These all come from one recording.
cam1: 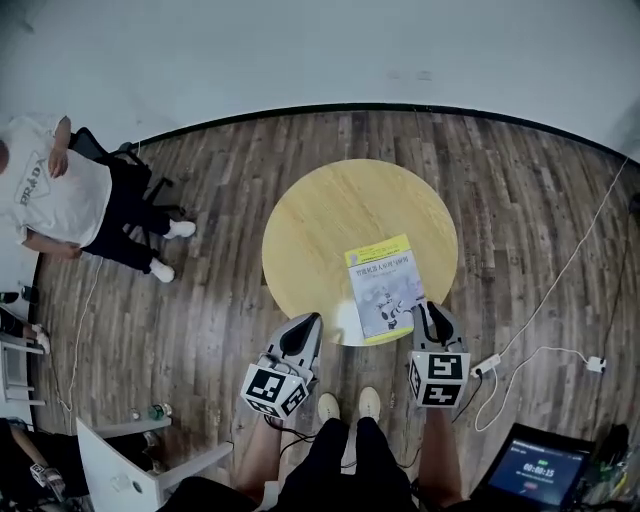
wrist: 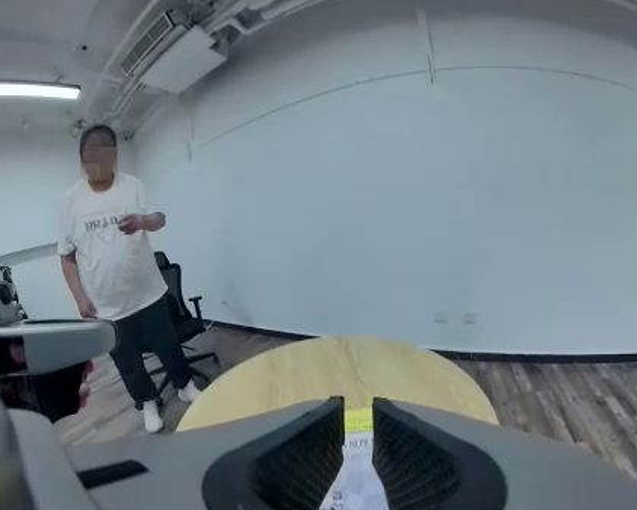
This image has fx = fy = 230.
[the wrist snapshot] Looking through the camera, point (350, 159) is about 1.71 meters away.
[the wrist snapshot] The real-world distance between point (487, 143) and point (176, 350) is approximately 2.42 meters.
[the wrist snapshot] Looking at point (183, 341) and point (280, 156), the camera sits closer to point (183, 341).
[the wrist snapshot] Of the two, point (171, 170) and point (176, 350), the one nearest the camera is point (176, 350).
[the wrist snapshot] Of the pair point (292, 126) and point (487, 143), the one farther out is point (292, 126).
